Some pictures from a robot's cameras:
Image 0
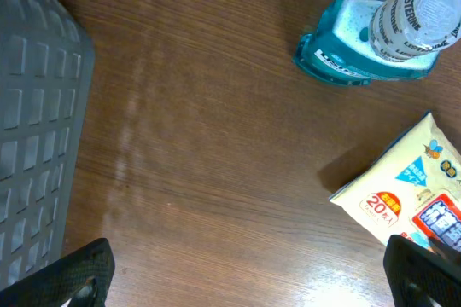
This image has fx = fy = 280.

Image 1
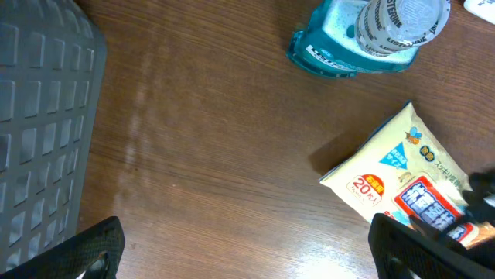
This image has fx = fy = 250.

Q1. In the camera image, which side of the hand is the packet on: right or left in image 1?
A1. right

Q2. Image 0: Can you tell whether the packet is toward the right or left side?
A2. right

